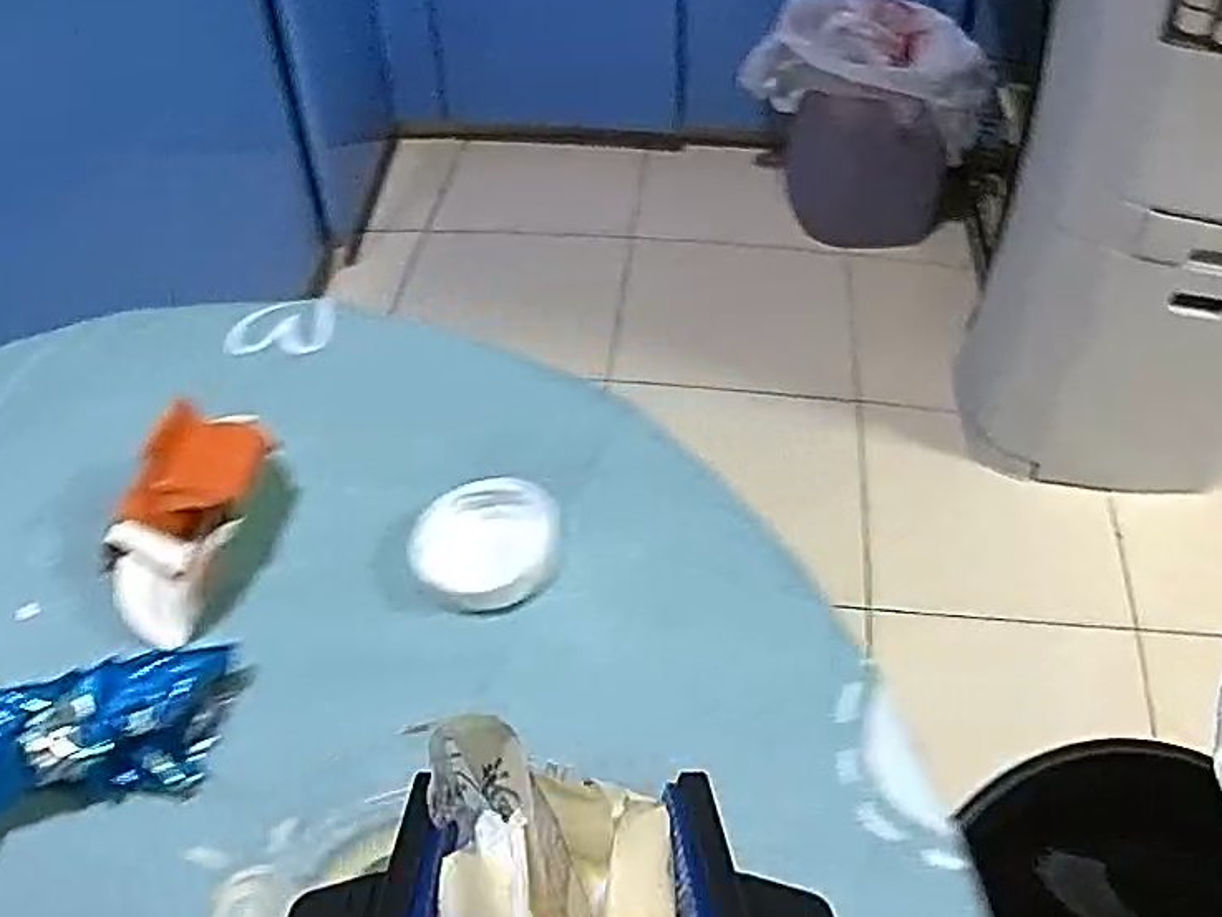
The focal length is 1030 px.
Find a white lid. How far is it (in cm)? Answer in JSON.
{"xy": [486, 541], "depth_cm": 28.9}
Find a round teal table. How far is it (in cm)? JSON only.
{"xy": [697, 566], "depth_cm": 29.1}
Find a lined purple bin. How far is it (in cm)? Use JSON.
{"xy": [871, 120], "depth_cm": 116.9}
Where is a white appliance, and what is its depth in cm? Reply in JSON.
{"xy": [1196, 201], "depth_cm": 75.9}
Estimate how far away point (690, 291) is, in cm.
130.0
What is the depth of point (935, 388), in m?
1.171
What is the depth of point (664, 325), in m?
1.259
